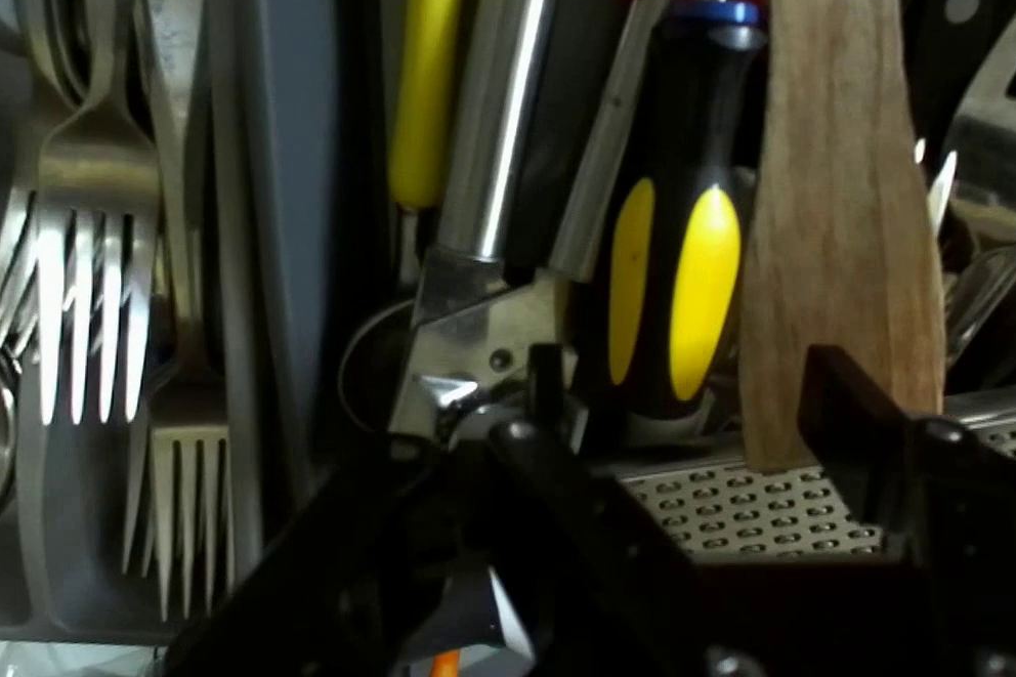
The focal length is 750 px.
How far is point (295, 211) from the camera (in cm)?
17.2
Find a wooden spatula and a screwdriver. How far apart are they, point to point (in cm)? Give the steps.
Wooden spatula: pixel (836, 197), depth ≈ 17.0 cm
Screwdriver: pixel (705, 282), depth ≈ 16.7 cm
Difference across the image ≈ 3.6 cm
Depth difference = 17.0 − 16.7 = 0.3 cm
Total distance = √(difference across the image² + depth difference²) = √(3.6² + 0.3²) = 3.6 cm
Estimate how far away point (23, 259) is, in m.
0.189
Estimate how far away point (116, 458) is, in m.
0.219
